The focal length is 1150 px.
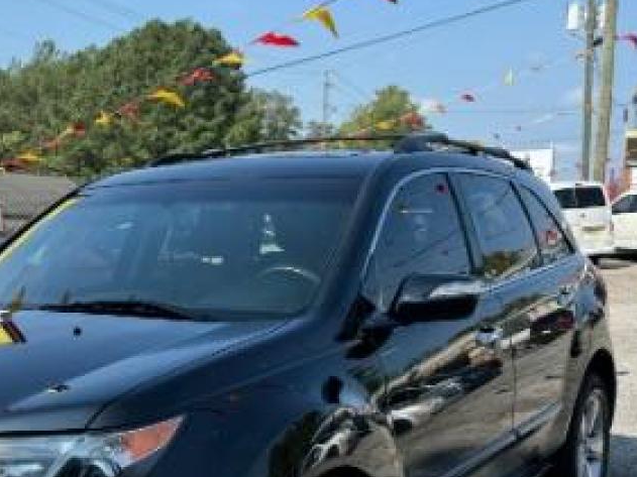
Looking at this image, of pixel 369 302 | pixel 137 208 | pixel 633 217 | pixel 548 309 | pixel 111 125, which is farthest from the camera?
pixel 111 125

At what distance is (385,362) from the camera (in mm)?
3456

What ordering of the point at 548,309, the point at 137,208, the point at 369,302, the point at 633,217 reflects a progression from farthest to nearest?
the point at 633,217 > the point at 548,309 > the point at 137,208 > the point at 369,302

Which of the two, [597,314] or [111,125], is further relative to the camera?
[111,125]

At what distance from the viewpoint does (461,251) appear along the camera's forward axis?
4.41 metres

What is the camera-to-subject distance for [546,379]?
4935 mm

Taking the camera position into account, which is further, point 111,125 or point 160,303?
point 111,125

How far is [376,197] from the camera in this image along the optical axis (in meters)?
3.90

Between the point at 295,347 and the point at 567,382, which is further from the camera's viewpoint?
the point at 567,382

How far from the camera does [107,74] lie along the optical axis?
78.6 meters

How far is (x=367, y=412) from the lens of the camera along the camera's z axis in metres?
3.24

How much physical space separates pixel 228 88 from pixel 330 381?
71639 mm

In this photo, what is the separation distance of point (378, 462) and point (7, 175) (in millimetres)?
71656

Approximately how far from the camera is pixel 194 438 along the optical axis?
2589 millimetres

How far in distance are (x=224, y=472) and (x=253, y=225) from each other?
139 cm

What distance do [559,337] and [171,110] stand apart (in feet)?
215

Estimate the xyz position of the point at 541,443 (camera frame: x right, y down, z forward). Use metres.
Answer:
(0.93, 0.86, 4.93)

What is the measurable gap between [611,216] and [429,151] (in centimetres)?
2220

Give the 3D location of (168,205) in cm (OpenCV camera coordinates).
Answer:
(-54, -12, 416)

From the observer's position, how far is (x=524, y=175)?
561 centimetres

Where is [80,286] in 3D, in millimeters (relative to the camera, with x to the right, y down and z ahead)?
(-801, 160, 3811)

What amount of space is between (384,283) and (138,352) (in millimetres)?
1028

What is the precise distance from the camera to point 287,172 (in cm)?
414
